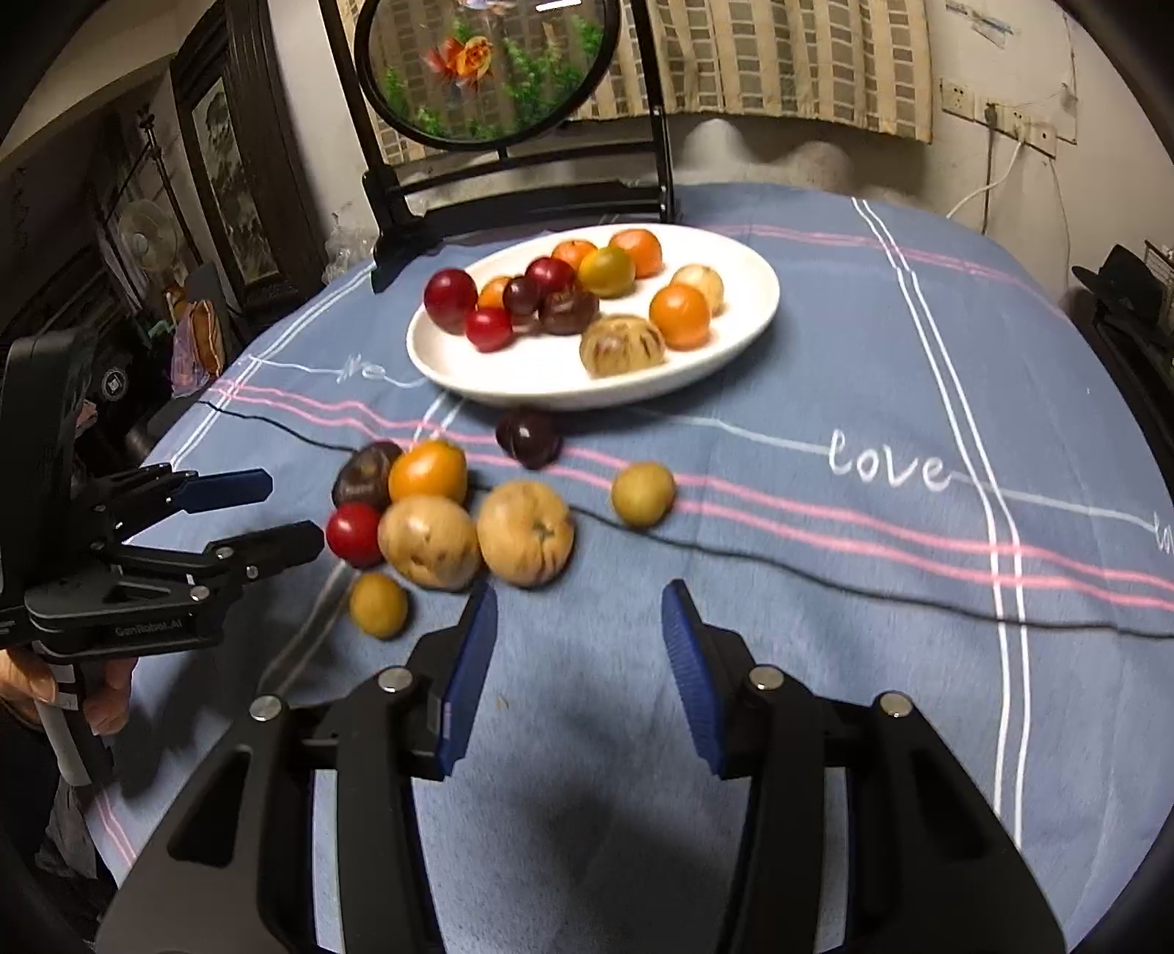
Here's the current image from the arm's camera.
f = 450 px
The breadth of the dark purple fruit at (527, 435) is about 3.3 centimeters.
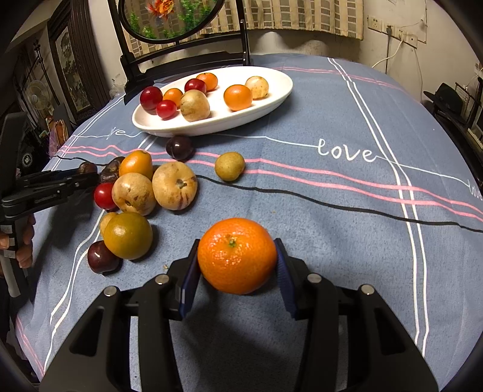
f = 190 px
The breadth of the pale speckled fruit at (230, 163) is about 2.8 centimeters.
